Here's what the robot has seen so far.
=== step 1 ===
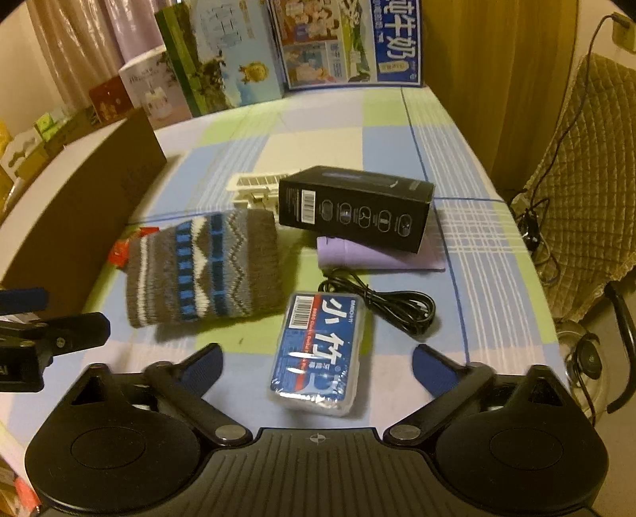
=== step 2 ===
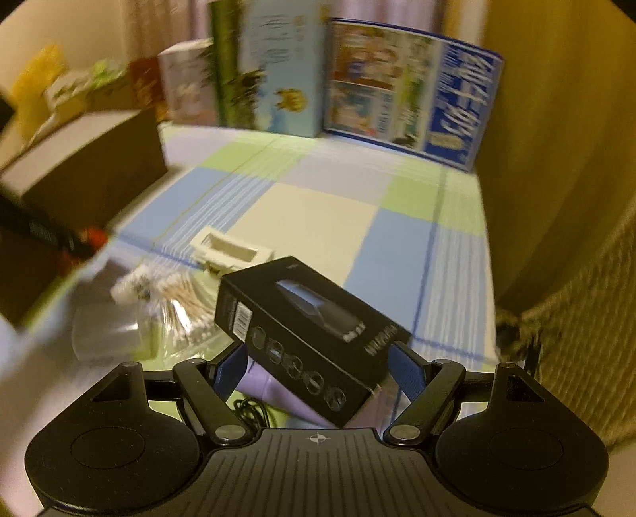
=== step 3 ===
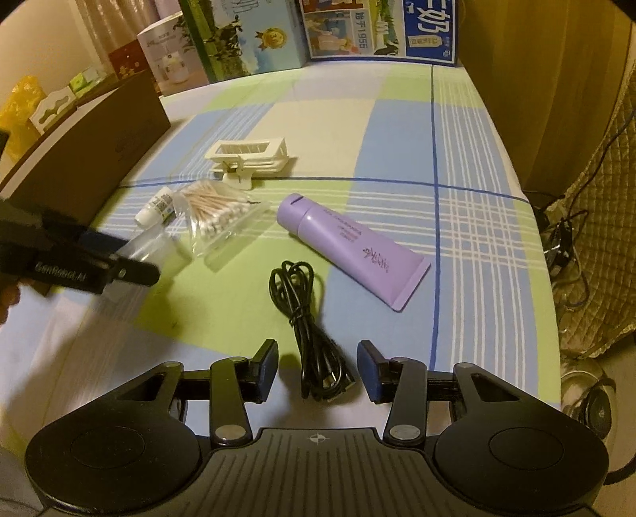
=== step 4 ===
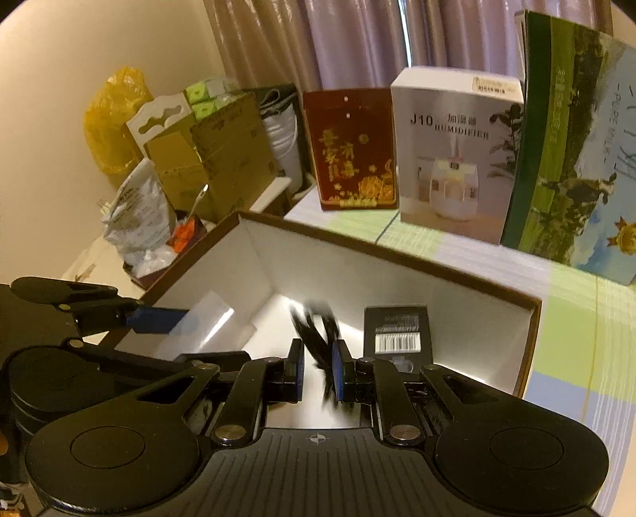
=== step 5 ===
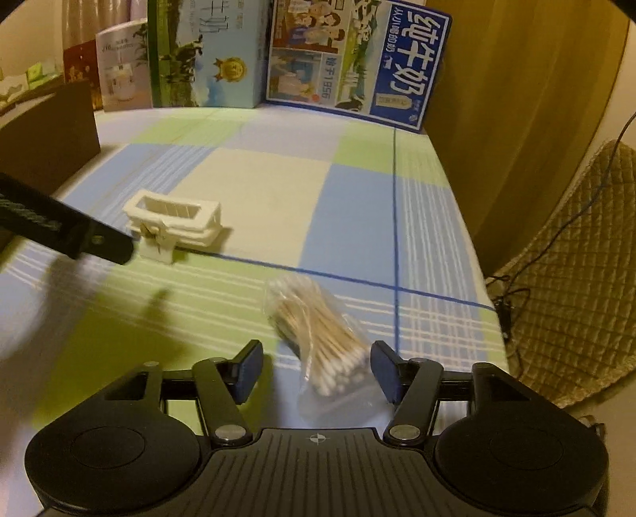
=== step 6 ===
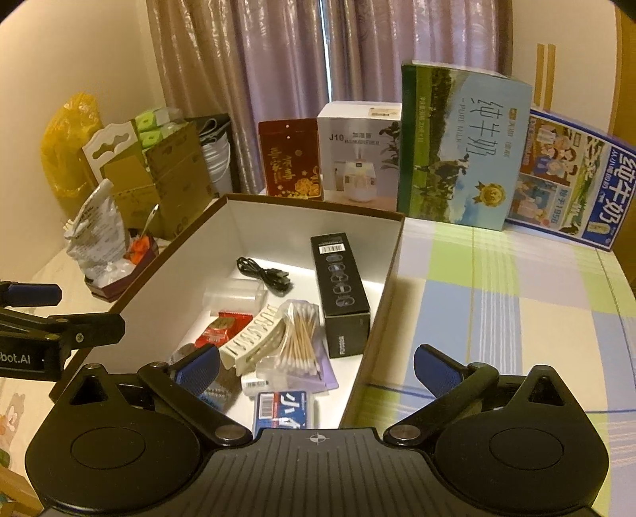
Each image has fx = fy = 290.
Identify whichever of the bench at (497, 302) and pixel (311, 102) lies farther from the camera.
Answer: pixel (311, 102)
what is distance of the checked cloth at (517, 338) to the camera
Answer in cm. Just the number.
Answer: 31.5
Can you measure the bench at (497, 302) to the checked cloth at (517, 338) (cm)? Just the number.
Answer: 6.3
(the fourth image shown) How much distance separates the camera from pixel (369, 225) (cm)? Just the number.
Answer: 38.3
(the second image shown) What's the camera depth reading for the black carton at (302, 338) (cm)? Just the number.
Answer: 17.4
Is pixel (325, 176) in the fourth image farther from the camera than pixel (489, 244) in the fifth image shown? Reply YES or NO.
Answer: NO
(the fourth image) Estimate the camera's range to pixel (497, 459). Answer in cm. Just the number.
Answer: 4.3
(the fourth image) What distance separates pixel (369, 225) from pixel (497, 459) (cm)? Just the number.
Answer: 35.7
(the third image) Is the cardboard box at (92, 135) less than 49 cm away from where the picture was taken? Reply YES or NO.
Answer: YES
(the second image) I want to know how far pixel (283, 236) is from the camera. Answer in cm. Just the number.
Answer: 33.1
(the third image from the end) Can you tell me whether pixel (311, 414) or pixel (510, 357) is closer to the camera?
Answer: pixel (510, 357)
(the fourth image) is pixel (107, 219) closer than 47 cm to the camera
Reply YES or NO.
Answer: NO
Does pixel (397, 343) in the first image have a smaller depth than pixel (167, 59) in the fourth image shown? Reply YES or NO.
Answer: YES
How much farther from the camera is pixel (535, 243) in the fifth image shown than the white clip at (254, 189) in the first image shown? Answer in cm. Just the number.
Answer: 28.0
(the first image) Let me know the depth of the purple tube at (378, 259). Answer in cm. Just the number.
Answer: 24.6
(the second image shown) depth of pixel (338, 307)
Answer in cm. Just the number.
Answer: 21.0
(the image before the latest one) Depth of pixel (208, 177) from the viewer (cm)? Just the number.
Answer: 28.8
